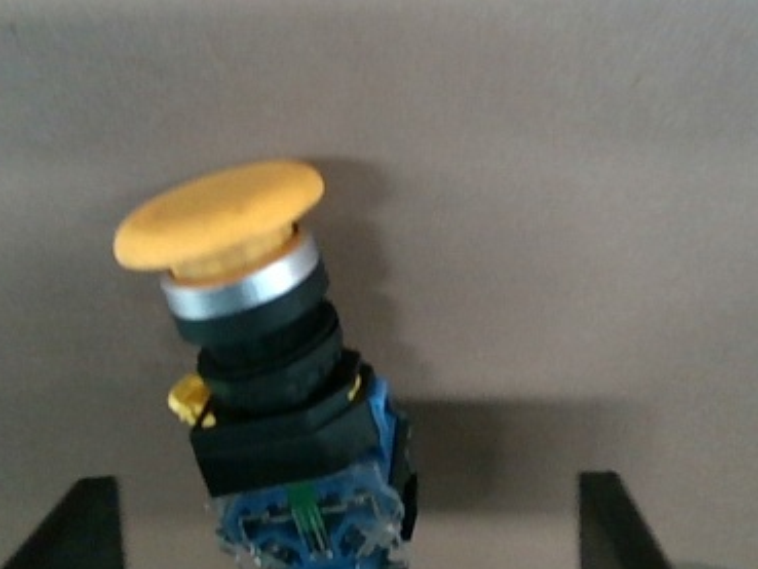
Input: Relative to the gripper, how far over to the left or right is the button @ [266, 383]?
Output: Left 13 mm.
